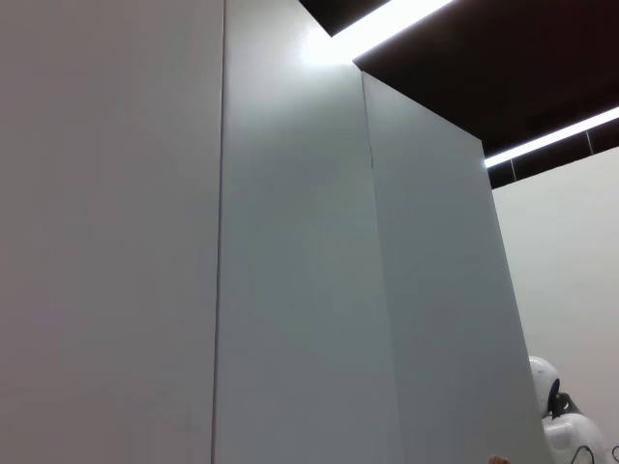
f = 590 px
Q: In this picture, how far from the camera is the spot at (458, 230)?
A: 121.4cm
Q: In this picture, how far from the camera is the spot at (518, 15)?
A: 347.6cm
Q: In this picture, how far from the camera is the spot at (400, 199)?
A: 110.1cm
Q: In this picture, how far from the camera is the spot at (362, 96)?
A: 115.3cm
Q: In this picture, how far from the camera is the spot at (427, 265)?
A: 107.6cm
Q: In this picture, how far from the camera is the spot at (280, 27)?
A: 95.4cm
